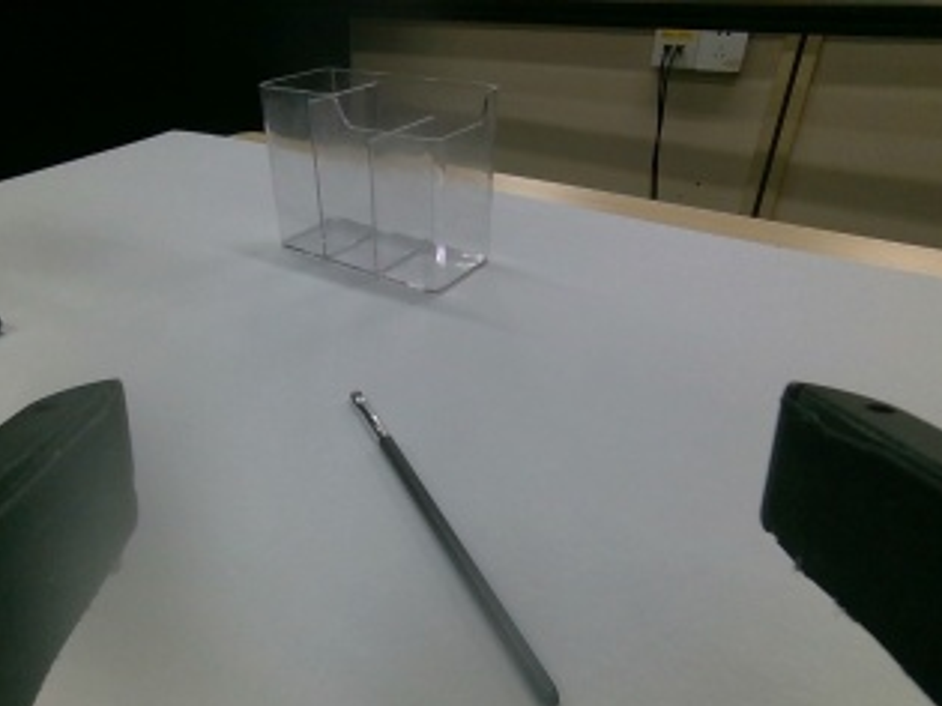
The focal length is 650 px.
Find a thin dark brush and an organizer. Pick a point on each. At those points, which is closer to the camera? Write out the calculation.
Thin dark brush: at (450, 545), depth ≈ 20.8 cm
Organizer: at (384, 180), depth ≈ 34.1 cm
Compare the depths: 20.8 < 34.1
Closer: thin dark brush
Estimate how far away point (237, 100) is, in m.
1.170
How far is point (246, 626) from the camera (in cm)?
18.9
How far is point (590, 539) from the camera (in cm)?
21.1
